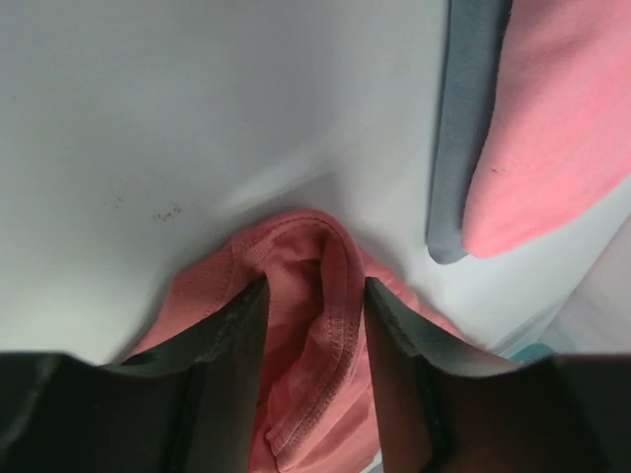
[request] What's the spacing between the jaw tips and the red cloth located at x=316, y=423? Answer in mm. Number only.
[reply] 54
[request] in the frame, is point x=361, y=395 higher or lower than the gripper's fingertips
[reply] lower
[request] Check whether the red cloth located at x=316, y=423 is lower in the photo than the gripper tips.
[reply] yes
